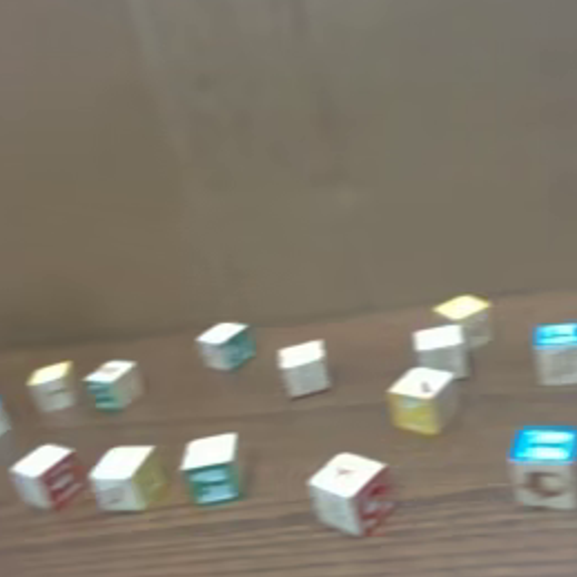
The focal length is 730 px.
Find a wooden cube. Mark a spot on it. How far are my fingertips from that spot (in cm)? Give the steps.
Where the fingertips would meet: pixel (301, 558), depth ~ 9.5 cm
Wooden cube: pixel (350, 497), depth ~ 38.1 cm
Ahead = object depth - fingertip depth = 38.1 - 9.5 = 28.6 cm
Right of the fingertips ~ 2.5 cm
Down from the fingertips ~ 7.3 cm
Total distance = sqrt(ahead**2 + right**2 + down**2) = sqrt(28.6**2 + 2.5**2 + 7.3**2) = 29.6 cm
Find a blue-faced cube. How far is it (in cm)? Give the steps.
Pixel: (560, 339)
Opposite edges: (562, 324), (562, 384)
Size in pixels = 384 - 324 = 60 px
Actual size ~ 4.0 cm
Distance from the camera = focal length * actual size / size in pixels = 730 * 4.0 / 60 = 48.7 cm
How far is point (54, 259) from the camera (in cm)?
75.5
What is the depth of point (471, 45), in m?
0.551
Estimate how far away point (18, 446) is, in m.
0.589
